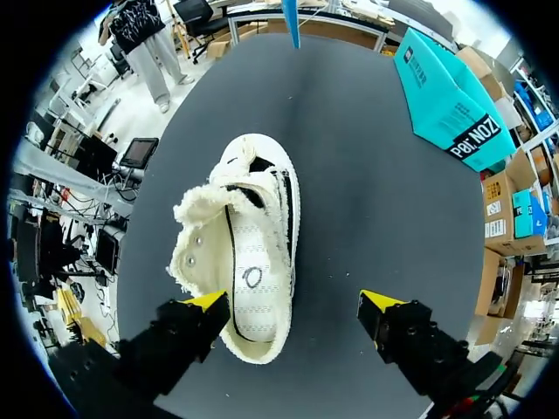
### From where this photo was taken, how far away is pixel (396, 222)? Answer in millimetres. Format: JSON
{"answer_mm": 230}

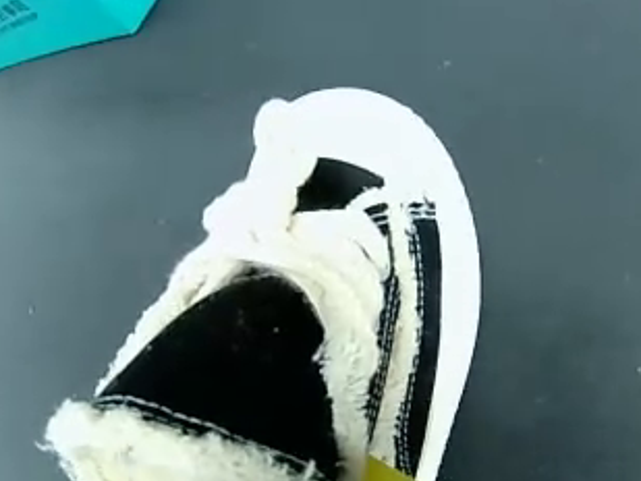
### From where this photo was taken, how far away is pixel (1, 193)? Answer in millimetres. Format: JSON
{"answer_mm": 330}

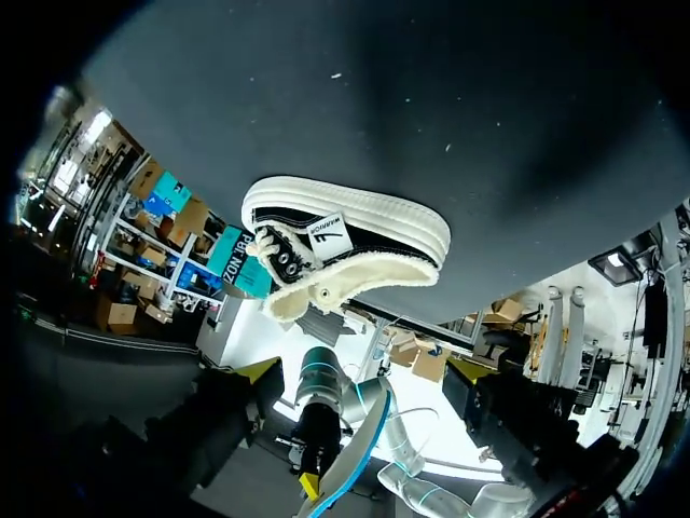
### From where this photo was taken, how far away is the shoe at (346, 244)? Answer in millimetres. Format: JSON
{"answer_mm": 184}

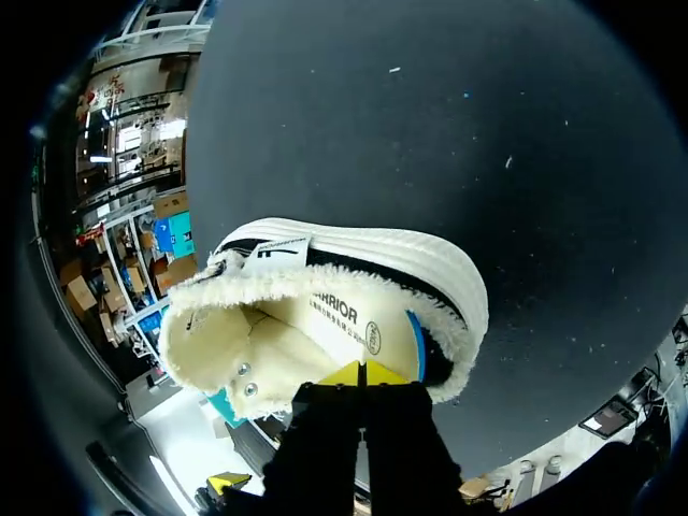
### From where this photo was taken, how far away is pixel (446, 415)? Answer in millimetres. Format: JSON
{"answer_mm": 148}

